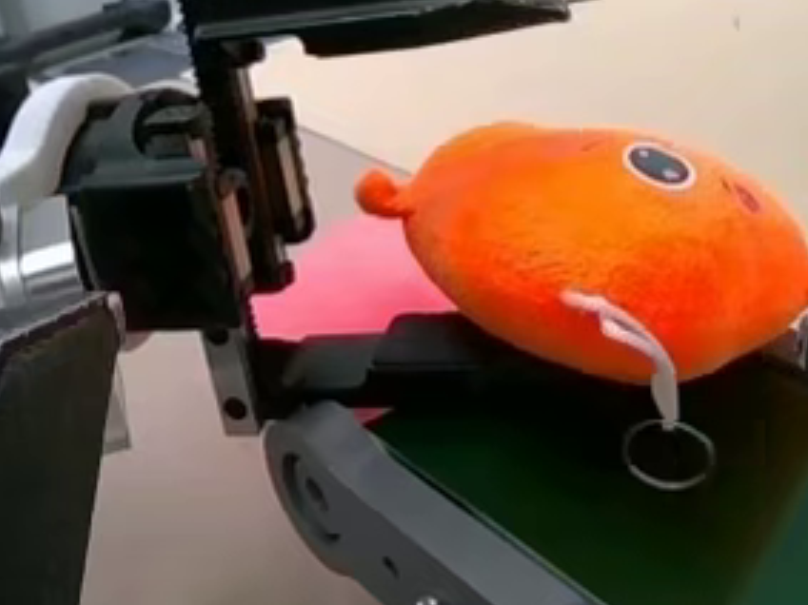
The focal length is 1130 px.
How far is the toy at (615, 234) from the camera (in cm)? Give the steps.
True size ≈ 6.0 cm
Edge pixels: (514, 347), (692, 150)
Size in the image = √((692 − 514)² + (347 − 150)²) = 266 px
Depth = focal length × true size ÷ size in the image = 1130 × 6.0 ÷ 266 = 25.5 cm
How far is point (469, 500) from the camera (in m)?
0.244
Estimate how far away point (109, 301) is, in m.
0.101
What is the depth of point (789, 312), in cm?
25.0
